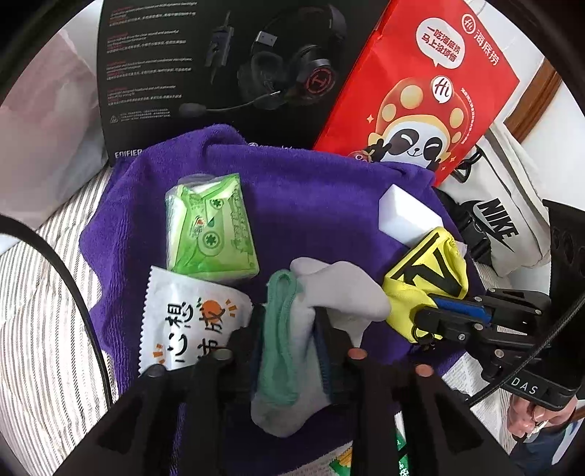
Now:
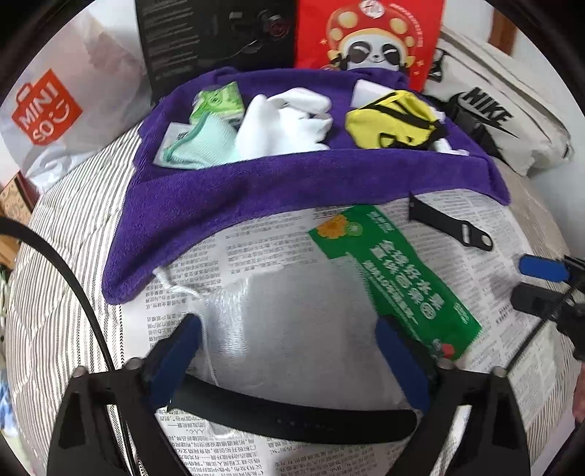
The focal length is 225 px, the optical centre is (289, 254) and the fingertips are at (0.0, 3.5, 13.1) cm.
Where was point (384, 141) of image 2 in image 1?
[417, 333]
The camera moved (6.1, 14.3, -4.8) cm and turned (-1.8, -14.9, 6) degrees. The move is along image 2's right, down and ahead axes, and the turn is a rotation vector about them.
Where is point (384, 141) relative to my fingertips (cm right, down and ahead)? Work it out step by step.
In image 1: (417, 333)
Lens distortion: too large to triangulate
Depth ≈ 16.2 cm
Right of the camera ≈ 8.1 cm
Down from the camera ≈ -9.6 cm
From the fingertips = (right, down, depth) - fingertips = (8.1, -9.6, 16.2) - (0.0, 3.5, 13.1) = (8.1, -13.1, 3.1) cm
Between the fingers? no
